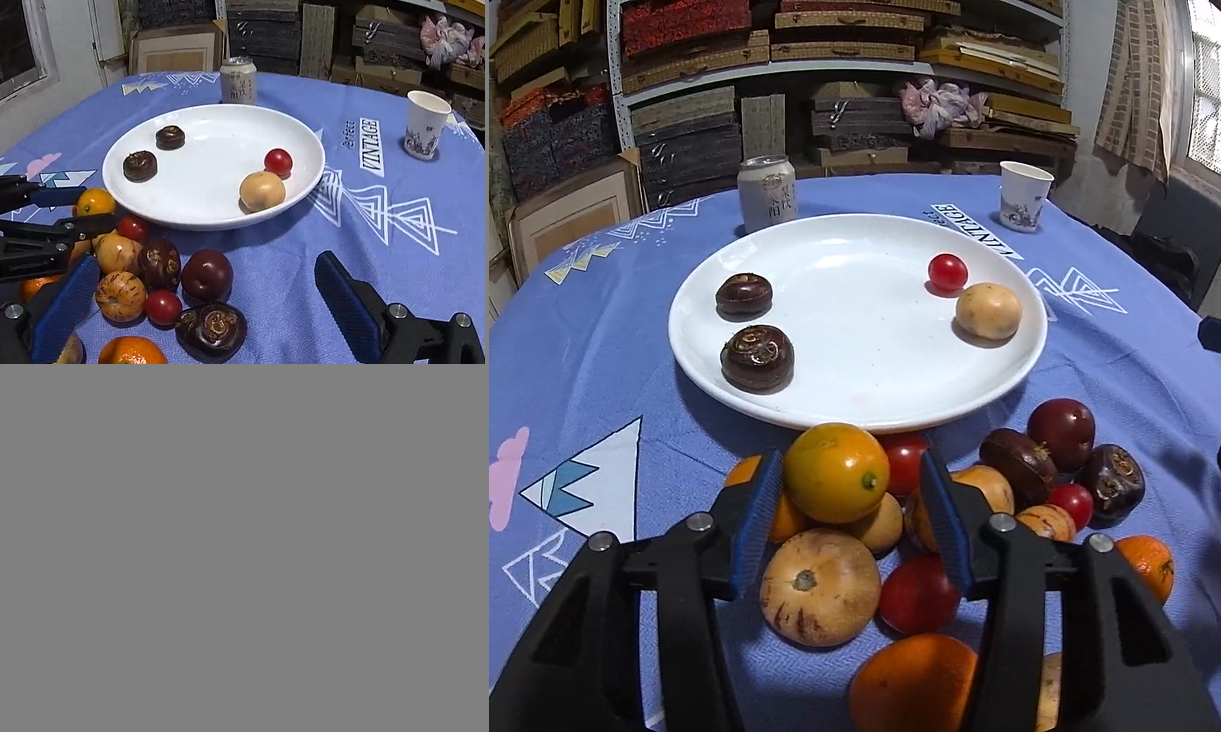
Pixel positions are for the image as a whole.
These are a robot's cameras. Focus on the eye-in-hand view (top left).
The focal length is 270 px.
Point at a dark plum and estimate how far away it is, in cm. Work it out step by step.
Location: (206, 275)
Edges: (181, 279), (233, 274)
Apparent size = √((233 − 181)² + (279 − 274)²) = 52 px
Actual size ≈ 3.8 cm
Distance = focal length × actual size / apparent size = 270 × 3.8 / 52 = 19.7 cm
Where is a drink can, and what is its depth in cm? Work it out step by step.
Location: (238, 85)
Edges: (220, 81), (256, 80)
Apparent size = √((256 − 220)² + (81 − 80)²) = 36 px
Actual size ≈ 6.3 cm
Distance = focal length × actual size / apparent size = 270 × 6.3 / 36 = 47.2 cm
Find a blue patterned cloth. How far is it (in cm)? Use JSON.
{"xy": [402, 274], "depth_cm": 18.1}
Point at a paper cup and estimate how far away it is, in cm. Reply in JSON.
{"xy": [424, 124], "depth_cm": 27.9}
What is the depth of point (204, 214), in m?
0.27
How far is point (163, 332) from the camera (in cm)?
17.7
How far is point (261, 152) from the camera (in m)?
0.34
